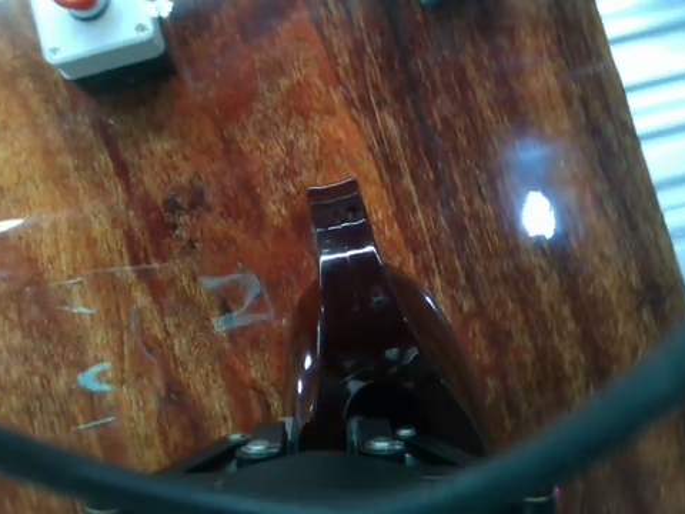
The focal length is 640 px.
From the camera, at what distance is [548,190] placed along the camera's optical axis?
1.606ft

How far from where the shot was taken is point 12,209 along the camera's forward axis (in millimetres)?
474

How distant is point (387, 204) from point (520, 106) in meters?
0.13

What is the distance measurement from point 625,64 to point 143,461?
0.47 metres

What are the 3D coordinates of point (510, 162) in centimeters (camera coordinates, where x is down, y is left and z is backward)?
(-7.2, -12.7, -49.0)

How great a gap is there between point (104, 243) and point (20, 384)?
11.8cm

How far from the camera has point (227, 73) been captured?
0.49 m

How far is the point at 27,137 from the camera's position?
47.8 centimetres

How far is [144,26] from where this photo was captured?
1.372 ft

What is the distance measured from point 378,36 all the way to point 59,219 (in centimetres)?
27.6

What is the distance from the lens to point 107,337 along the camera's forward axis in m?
0.47

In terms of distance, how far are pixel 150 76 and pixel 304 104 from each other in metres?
0.12

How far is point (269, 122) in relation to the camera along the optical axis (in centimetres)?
48.5

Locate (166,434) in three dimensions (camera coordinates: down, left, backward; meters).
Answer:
(0.129, 0.128, -0.469)

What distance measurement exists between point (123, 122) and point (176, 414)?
0.22 meters

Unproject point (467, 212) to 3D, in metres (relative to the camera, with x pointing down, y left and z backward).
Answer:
(-0.034, -0.094, -0.486)

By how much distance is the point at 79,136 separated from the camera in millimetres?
479

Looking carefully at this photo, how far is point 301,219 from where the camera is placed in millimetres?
482
